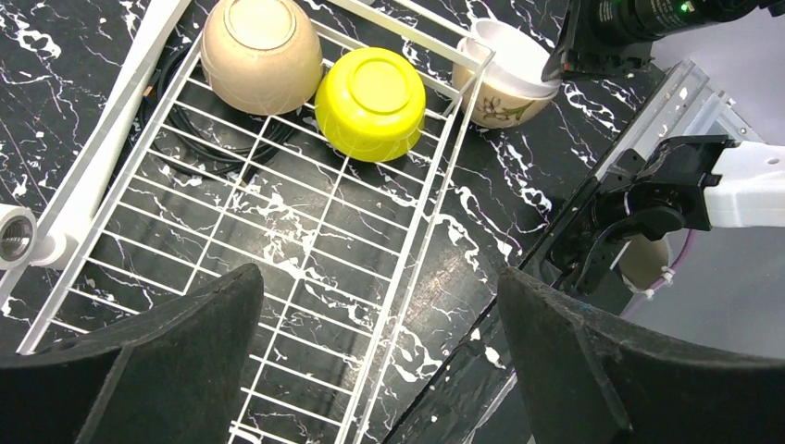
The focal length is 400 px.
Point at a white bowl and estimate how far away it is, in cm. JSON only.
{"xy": [514, 71], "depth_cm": 39.4}
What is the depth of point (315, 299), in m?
0.40
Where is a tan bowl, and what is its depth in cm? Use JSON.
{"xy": [260, 39], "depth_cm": 33.2}
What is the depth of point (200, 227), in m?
0.39
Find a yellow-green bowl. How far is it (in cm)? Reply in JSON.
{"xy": [371, 90], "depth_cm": 36.0}
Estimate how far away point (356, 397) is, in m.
0.34
